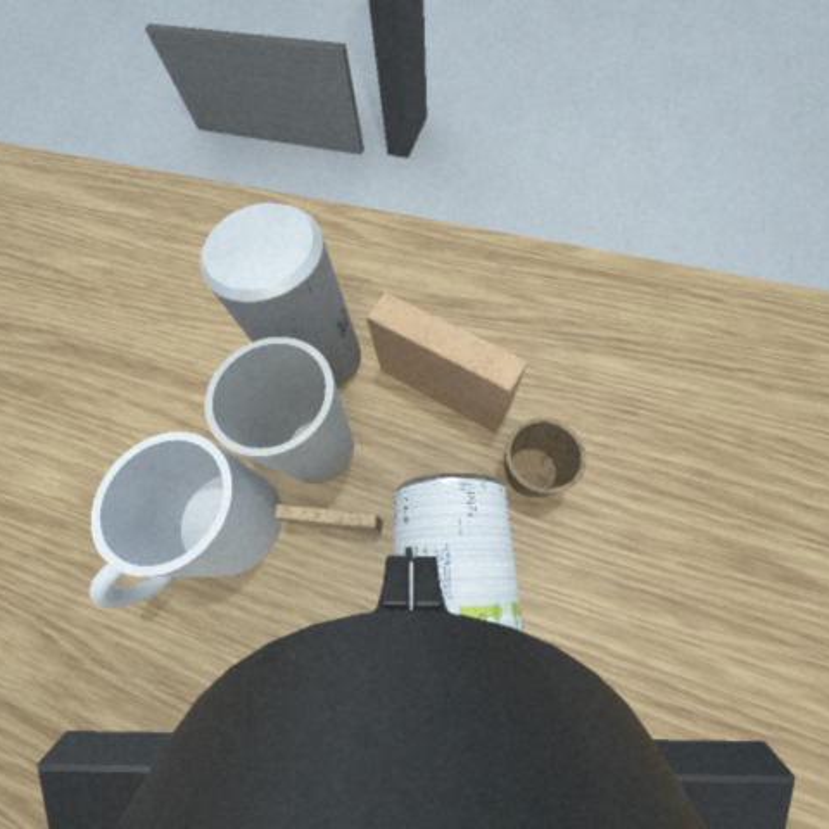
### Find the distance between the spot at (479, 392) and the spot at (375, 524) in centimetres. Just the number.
10.1

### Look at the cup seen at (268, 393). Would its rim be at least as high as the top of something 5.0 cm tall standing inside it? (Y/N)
Y

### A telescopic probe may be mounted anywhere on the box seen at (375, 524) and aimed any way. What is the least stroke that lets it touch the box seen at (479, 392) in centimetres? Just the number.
9.3

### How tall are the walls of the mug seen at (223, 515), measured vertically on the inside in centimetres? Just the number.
7.0

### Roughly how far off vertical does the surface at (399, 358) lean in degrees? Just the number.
0

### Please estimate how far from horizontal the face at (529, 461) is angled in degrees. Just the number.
0

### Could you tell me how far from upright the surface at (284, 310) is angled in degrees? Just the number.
0

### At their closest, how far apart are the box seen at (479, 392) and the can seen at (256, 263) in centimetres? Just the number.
1.6

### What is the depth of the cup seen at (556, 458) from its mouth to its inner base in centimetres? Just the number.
3.8

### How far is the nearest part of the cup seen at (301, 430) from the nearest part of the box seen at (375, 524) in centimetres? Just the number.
1.8

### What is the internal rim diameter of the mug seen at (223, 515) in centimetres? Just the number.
6.4

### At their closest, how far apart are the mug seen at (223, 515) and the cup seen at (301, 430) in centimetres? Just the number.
0.7

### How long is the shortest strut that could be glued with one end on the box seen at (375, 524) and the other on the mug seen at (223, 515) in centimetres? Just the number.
0.5

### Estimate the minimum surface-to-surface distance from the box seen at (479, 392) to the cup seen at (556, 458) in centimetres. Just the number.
1.2

